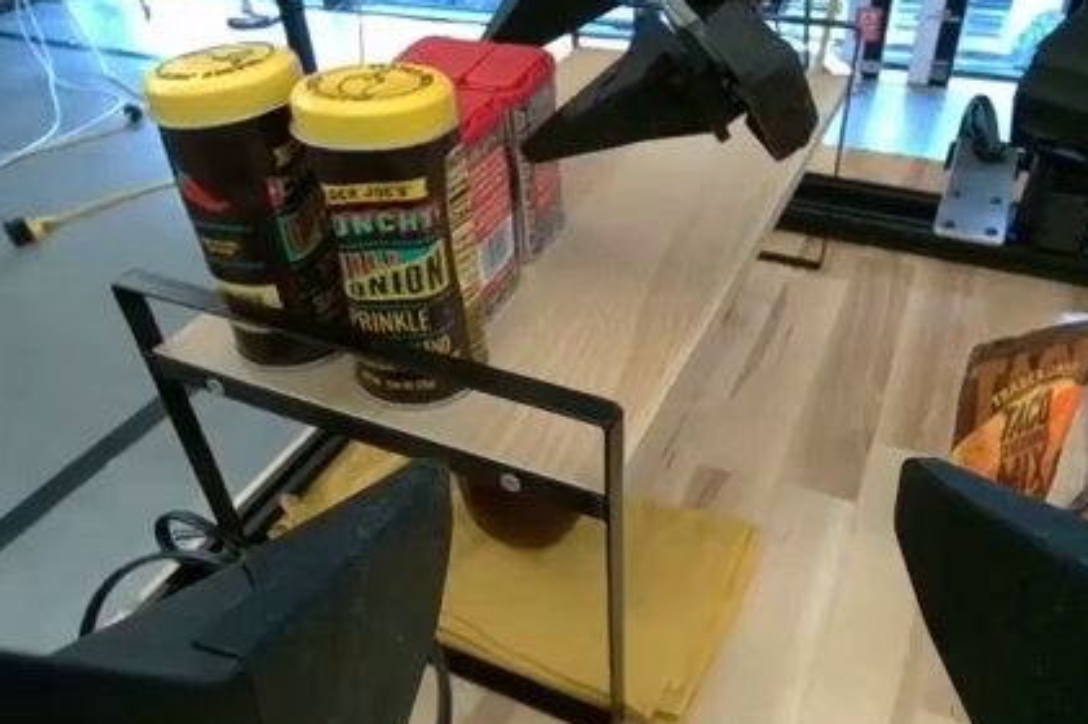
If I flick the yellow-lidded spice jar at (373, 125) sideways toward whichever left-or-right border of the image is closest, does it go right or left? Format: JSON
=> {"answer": "left"}
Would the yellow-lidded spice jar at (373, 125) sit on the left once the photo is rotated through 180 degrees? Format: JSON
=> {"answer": "no"}
